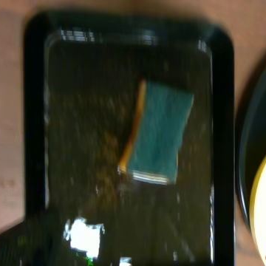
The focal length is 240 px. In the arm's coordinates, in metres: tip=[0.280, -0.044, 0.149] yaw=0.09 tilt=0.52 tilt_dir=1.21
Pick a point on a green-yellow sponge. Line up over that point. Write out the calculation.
Green-yellow sponge: at (161, 133)
Going straight down, the gripper lands at: (133, 170)
Gap right in the image ≈ 0.026 m
Gap up in the image ≈ 0.035 m
Image right, in the arm's axes = (cos(yaw), sin(yaw)) = (cos(0.09), sin(0.09)) = (0.996, 0.090)
Image up, in the arm's axes = (-sin(yaw), cos(yaw)) = (-0.090, 0.996)
Move = gap right × image right + gap up × image up = 0.026 × (0.996, 0.090) + 0.035 × (-0.090, 0.996) = (0.023, 0.037) m
Goal = tip + move = (0.280, -0.044) + (0.023, 0.037) = (0.303, -0.007) m
Distance to move = √(0.023² + 0.037²) = 0.044 m
Lined up already (within 0.02 m)? 0.044 ≥ 0.02, so no
